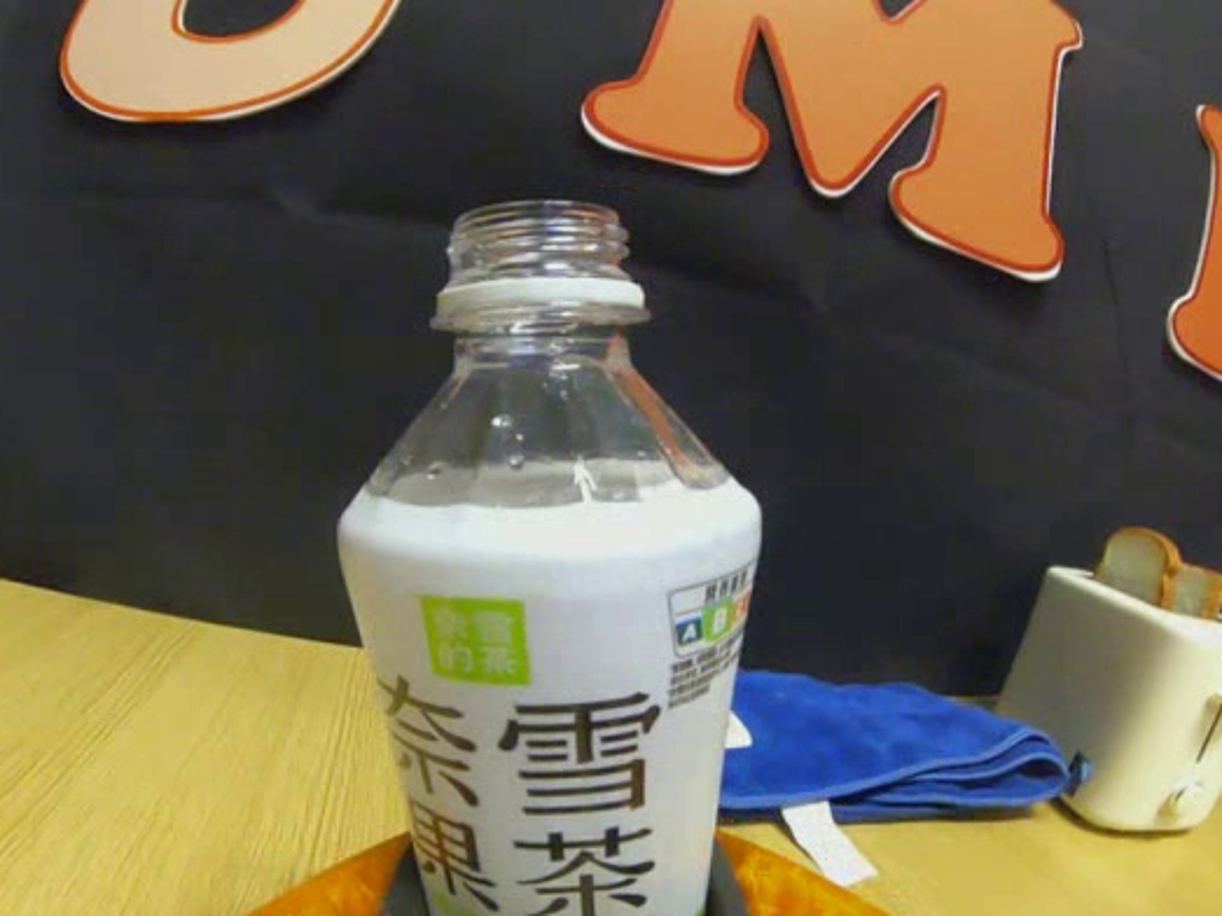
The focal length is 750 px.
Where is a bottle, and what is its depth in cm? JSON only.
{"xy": [547, 536], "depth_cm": 8.1}
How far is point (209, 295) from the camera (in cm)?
41.0
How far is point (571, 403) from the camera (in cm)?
9.2
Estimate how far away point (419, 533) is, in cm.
8.4
